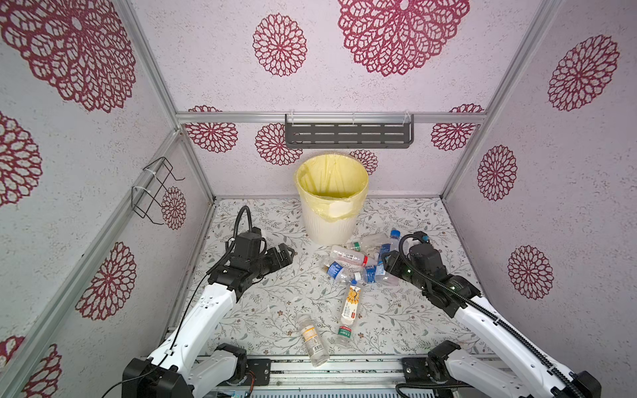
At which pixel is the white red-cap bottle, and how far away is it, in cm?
(350, 254), 96.0 cm
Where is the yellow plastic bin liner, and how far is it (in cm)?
(333, 186), 107.9 cm
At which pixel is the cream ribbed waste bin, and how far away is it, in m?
(332, 205), 0.826 m
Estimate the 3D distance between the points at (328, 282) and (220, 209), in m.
0.64
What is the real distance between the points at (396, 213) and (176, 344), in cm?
100.5
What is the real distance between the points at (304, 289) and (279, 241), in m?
0.25
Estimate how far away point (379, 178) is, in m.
1.22
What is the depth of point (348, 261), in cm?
96.6
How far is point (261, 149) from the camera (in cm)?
107.6
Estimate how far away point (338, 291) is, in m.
0.93
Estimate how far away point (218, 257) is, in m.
1.02
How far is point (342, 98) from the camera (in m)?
0.91
